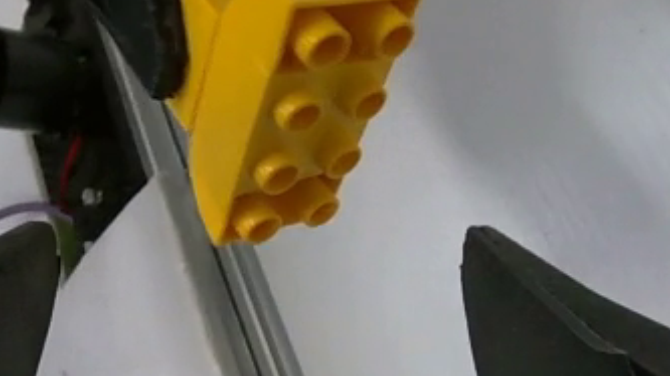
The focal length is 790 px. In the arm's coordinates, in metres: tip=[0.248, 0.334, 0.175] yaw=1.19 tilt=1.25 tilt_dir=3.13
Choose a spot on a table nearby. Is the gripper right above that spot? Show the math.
Table nearby: pixel (512, 65)
Spot straight below the gripper: (630, 270)
Offset right in the picture ≈ -0.036 m
Offset up in the picture ≈ 0.076 m
Picture right, in the arm's axes = (cos(yaw), sin(yaw)) = (cos(1.19), sin(1.19)) = (0.372, 0.928)
Picture up, in the arm's axes = (-sin(yaw), cos(yaw)) = (-0.928, 0.372)
Move = offset right · picture right + offset up · picture up = -0.036 · (0.372, 0.928) + 0.076 · (-0.928, 0.372) = (-0.084, -0.005) m
Target = tip + move = (0.248, 0.334) + (-0.084, -0.005) = (0.164, 0.329) m
Length of the move = √((-0.084)² + (-0.005)²) = 0.084 m
Lined up (within 0.02 m)? 0.084 ≥ 0.02, so no
